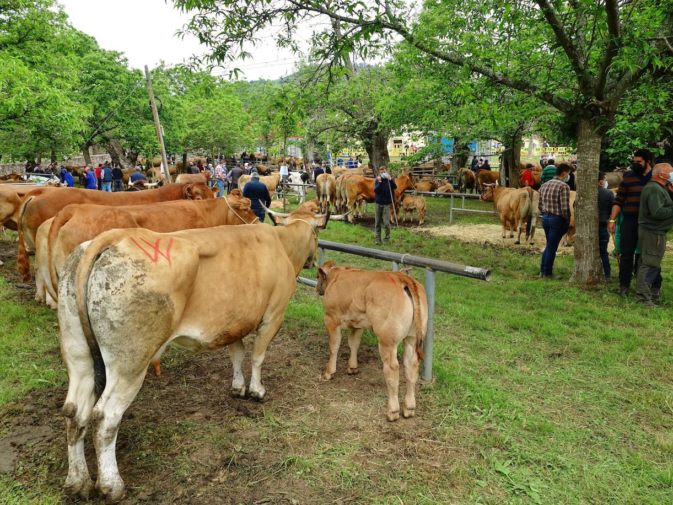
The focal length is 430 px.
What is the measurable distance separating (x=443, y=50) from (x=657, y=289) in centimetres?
542

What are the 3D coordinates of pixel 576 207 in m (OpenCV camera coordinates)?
(4.37, -0.82, 7.83)

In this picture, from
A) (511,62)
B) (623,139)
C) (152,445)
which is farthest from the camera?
(623,139)

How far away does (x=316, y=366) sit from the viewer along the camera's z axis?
479cm

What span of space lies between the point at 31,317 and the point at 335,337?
4526 millimetres

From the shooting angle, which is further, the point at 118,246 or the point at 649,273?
the point at 649,273

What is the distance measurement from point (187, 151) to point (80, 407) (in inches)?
1414

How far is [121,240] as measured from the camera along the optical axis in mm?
2928

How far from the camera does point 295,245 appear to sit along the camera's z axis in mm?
4791

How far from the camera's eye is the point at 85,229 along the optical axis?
5.03 m

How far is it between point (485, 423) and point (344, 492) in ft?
4.89

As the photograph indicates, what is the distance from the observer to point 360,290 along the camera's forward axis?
13.4 feet

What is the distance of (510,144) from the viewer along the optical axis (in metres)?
17.9

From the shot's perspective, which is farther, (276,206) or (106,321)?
(276,206)

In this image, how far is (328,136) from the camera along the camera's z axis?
2145 centimetres

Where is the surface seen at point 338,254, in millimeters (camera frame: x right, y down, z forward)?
(37, 44, 9773)

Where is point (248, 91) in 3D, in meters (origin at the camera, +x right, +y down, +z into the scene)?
(-12.84, -23.61, 63.26)

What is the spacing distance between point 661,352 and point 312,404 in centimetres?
428

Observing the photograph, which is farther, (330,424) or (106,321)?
(330,424)

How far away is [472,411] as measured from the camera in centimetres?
394

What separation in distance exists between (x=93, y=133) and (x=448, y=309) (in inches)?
1043

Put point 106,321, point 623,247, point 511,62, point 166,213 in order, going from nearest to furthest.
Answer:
point 106,321, point 166,213, point 623,247, point 511,62

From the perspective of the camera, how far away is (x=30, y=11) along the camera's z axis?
1416cm
